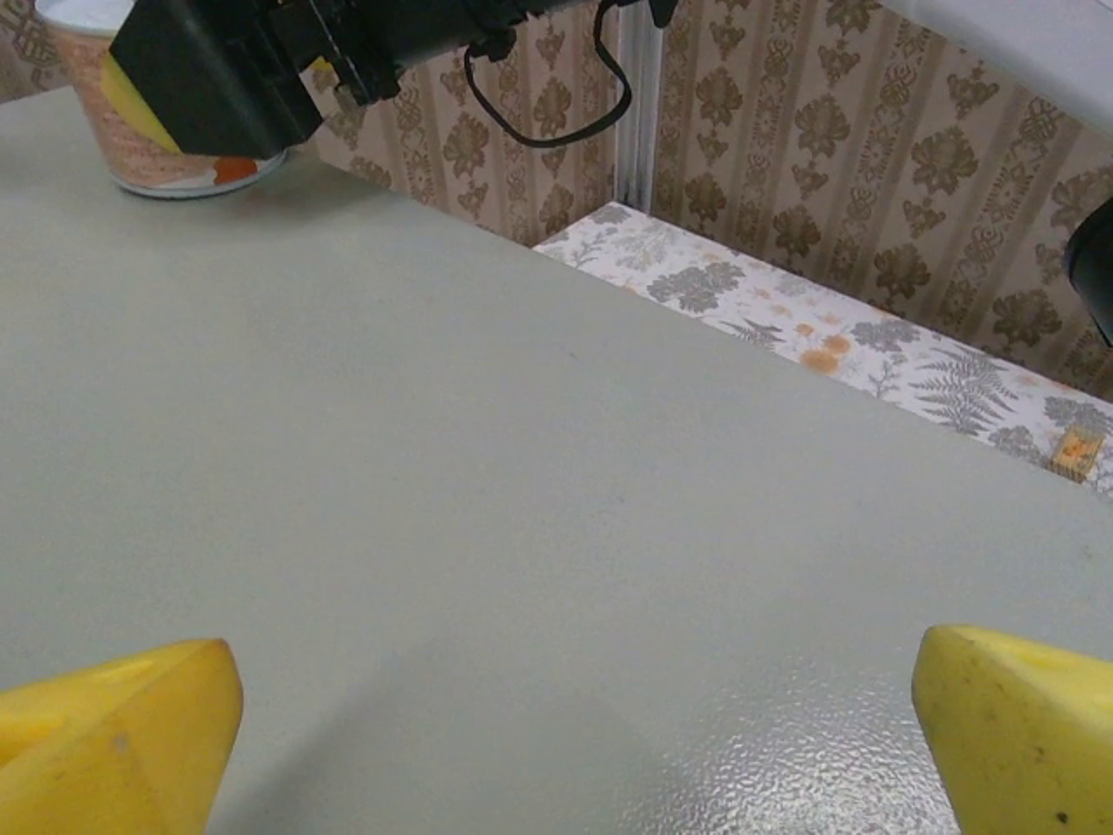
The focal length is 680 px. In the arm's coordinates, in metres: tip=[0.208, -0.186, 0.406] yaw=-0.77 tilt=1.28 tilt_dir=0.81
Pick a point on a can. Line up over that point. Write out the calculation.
Can: pixel (82, 26)
Where the gripper would land: (581, 779)
Gap right in the image ≈ -0.171 m
Gap up in the image ≈ 0.223 m
Image right, in the arm's axes = (cos(yaw), sin(yaw)) = (cos(-0.77), sin(-0.77)) = (0.718, -0.696)
Image up, in the arm's axes = (-sin(yaw), cos(yaw)) = (0.696, 0.718)
Move = gap right × image right + gap up × image up = -0.171 × (0.718, -0.696) + 0.223 × (0.696, 0.718) = (0.032, 0.279) m
Goal = tip + move = (0.208, -0.186) + (0.032, 0.279) = (0.240, 0.093) m
Length of the move = √(0.032² + 0.279²) = 0.281 m
Lined up already (within 0.02 m)? 0.281 ≥ 0.02, so no
